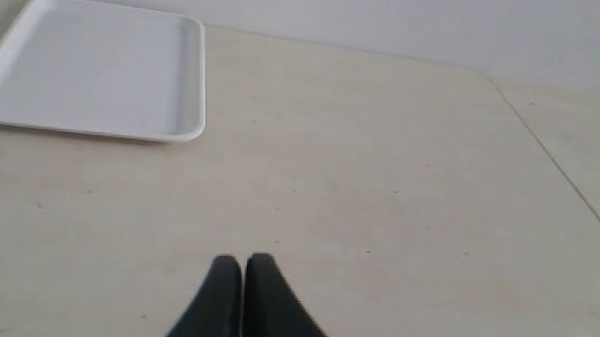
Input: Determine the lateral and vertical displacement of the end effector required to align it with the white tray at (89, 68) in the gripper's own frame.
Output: left: 15.0 centimeters / down: 3.7 centimeters
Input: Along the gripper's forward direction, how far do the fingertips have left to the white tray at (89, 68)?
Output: 42.2 centimeters
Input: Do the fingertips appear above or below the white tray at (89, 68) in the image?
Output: below
